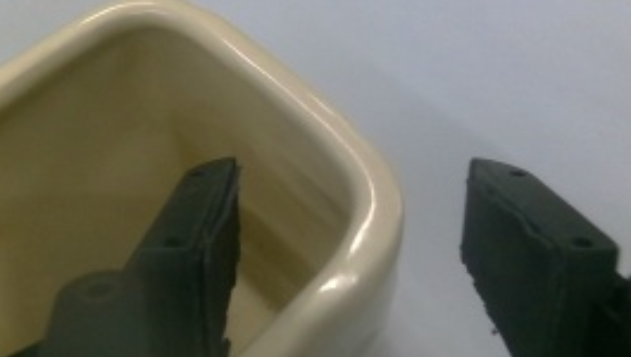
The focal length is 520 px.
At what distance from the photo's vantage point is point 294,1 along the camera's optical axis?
0.244 m

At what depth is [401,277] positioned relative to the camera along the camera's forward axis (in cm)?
18.1

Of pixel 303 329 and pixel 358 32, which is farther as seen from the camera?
pixel 358 32

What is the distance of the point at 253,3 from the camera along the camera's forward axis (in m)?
0.245

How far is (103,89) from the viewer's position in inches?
4.39

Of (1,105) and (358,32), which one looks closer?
(1,105)

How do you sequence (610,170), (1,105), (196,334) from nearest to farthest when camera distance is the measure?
(196,334) < (1,105) < (610,170)

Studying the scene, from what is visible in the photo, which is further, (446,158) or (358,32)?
(358,32)

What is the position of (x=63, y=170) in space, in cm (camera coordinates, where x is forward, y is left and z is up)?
(11.8, 5.8, 0.2)

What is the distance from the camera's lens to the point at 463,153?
201mm

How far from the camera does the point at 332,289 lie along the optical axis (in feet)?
0.239

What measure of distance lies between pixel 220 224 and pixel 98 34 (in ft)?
0.173

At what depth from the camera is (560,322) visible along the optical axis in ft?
0.242

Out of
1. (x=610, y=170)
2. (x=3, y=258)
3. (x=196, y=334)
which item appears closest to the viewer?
(x=196, y=334)

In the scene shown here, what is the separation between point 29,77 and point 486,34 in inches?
7.42

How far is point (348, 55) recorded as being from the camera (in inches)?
8.93

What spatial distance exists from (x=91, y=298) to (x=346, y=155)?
0.042 metres

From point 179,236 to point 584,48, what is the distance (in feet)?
0.687

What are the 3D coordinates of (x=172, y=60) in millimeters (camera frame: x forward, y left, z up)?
(109, 30, 25)

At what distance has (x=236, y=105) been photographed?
108 millimetres

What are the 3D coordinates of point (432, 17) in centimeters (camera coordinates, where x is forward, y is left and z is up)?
(23.3, -5.3, 7.3)

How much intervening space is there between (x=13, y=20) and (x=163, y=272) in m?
0.246

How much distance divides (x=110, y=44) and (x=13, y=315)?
0.072 m
